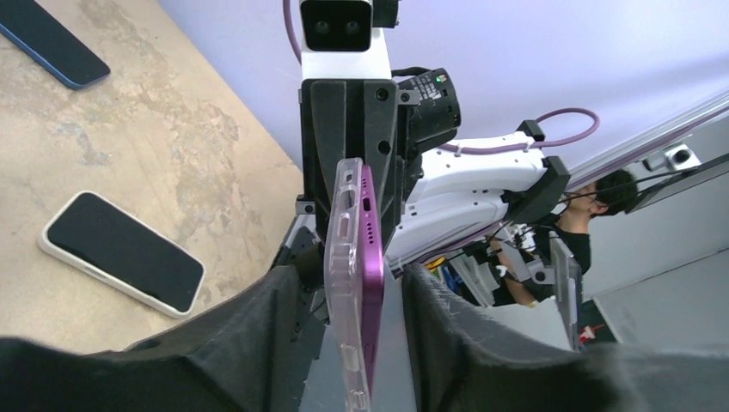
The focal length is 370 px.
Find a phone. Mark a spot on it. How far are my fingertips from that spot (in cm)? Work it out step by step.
Where the fingertips would meet: pixel (350, 272), depth ≈ 14.8 cm
Phone: pixel (94, 236), depth ≈ 34.3 cm
Ahead = object depth - fingertip depth = 34.3 - 14.8 = 19.5 cm
Right of the fingertips ≈ -25.0 cm
Down from the fingertips ≈ 0.0 cm
Straight-line distance = √(ahead² + right² + down²) = √(19.5² + (-25.0)² + 0.0²) = 31.7 cm
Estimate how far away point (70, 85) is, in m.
0.405
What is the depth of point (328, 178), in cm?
21.6
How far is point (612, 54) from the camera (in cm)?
64.2
